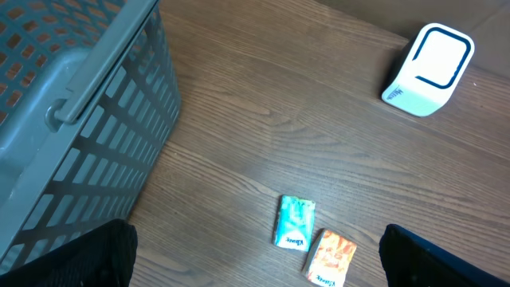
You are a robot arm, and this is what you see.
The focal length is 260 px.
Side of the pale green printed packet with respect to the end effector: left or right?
right
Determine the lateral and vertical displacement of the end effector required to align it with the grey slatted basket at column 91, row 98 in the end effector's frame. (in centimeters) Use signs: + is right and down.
[-10.3, -2.7]
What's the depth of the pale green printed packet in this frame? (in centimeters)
38.7
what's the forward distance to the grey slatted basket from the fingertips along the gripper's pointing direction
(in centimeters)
8.7
